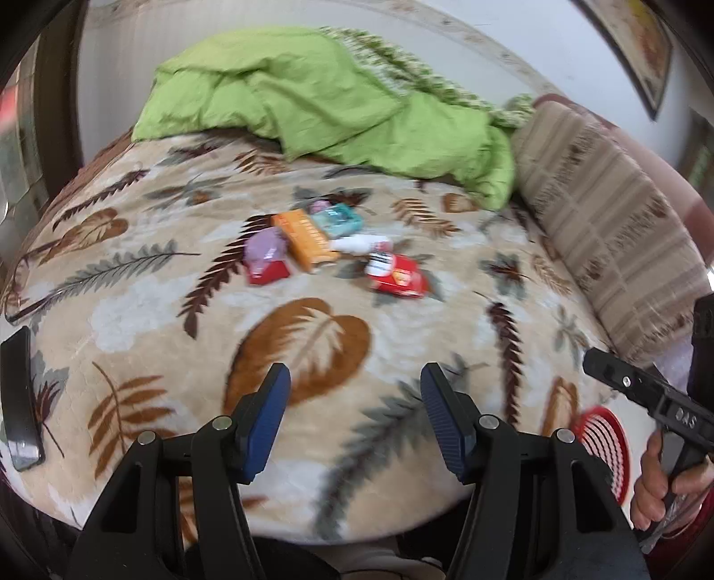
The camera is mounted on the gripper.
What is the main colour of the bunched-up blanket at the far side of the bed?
The bunched-up blanket is mainly light green.

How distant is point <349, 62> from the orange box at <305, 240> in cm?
approx 53.8 cm

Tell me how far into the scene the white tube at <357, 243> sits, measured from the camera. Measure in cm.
It's 35.9 cm away.

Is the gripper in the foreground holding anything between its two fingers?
No, the gripper is not holding anything between its fingers.

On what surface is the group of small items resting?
The small items are resting on a bed covered with a leaf-patterned sheet.

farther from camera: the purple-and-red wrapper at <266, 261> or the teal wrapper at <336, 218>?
That's the teal wrapper.

